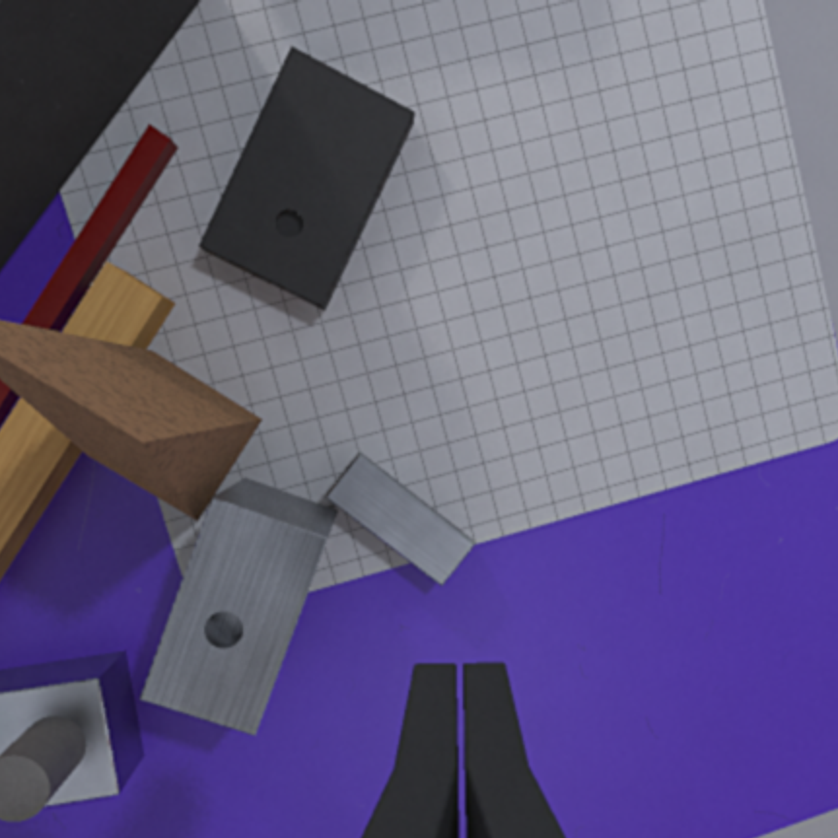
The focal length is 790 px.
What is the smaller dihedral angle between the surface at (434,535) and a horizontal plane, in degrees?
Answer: 0 degrees
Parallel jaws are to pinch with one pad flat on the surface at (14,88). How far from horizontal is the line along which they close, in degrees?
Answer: 0 degrees
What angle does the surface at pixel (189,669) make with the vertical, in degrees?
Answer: 90 degrees
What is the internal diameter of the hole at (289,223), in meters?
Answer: 0.01 m
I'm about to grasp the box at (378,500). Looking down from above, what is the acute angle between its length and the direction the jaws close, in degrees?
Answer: 40 degrees
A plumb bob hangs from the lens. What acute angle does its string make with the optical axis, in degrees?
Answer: 3 degrees
